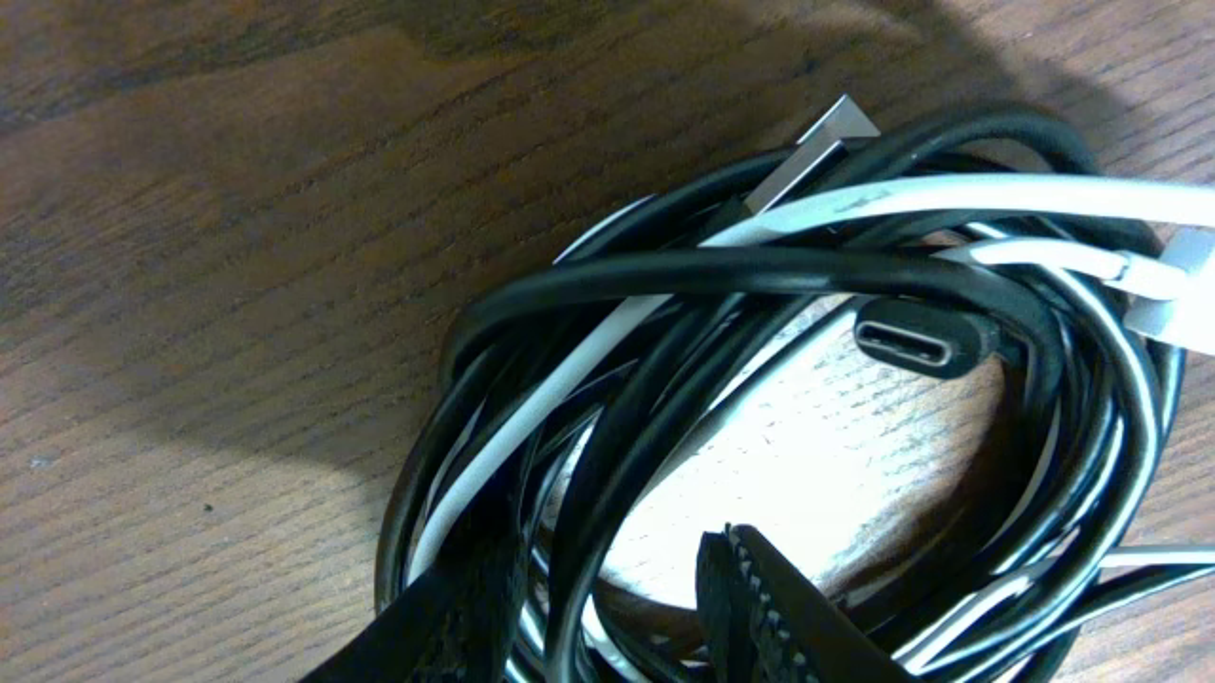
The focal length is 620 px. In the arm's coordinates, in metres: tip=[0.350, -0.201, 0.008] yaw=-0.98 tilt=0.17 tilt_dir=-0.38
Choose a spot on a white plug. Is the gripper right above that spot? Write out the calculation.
White plug: at (1174, 321)
Where the gripper would land: (605, 560)
Error right in the picture ~ 0.070 m
Error up in the picture ~ 0.041 m
Picture right, in the arm's axes = (cos(yaw), sin(yaw)) = (cos(-0.98), sin(-0.98)) = (0.557, -0.830)
Picture up, in the arm's axes = (-sin(yaw), cos(yaw)) = (0.830, 0.557)
Move = error right * picture right + error up * picture up = 0.070 * (0.557, -0.830) + 0.041 * (0.830, 0.557) = (0.073, -0.035) m
Goal = tip + move = (0.350, -0.201) + (0.073, -0.035) = (0.423, -0.236) m
Length of the move = sqrt(0.073**2 + (-0.035)**2) = 0.081 m
Lined up (within 0.02 m)? 0.081 >= 0.02, so no
